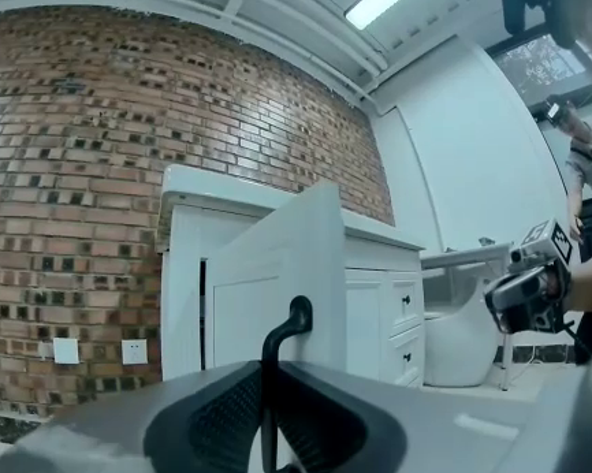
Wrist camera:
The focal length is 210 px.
**What's the distance from my viewpoint to the point at <393, 203>?**
~189.9 cm.

**What's the distance from my viewpoint to the point at <304, 108>?**
~144.0 cm.

**What's the distance from my viewpoint to the point at <330, 175>?**
~140.0 cm.

**What's the distance from my viewpoint to the point at <326, 304>?**
~10.7 cm.

**What's the distance from my viewpoint to the point at <246, 92>?**
~112.6 cm.

**What's the distance from my viewpoint to the point at <123, 332>?**
~49.7 cm.

**At what distance from the camera does the point at <200, 69> appear?**
~95.9 cm.

